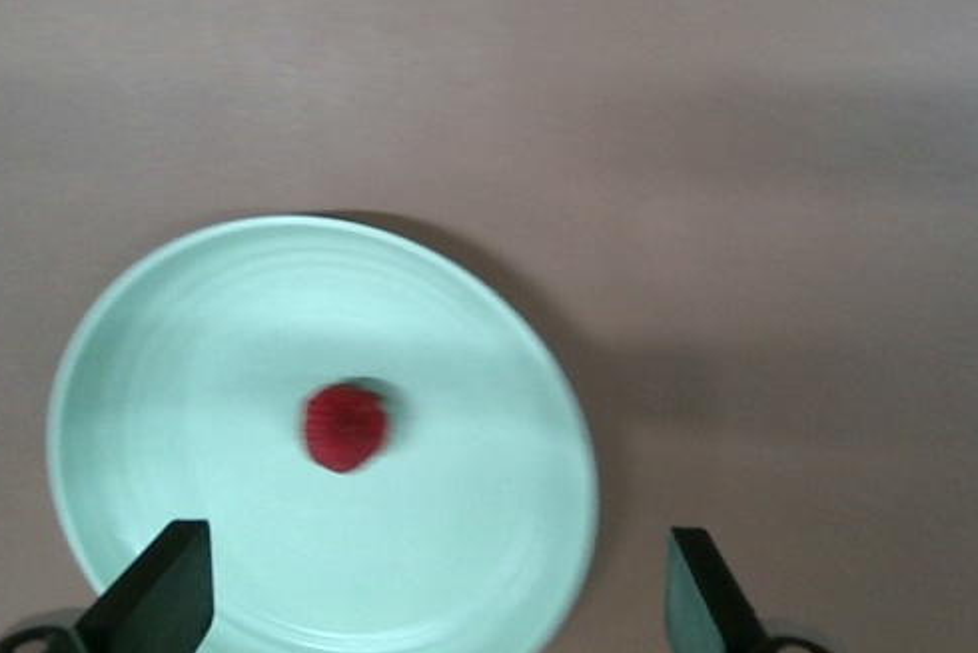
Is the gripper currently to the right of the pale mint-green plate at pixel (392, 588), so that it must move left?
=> yes
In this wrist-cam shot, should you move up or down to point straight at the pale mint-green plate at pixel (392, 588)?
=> down
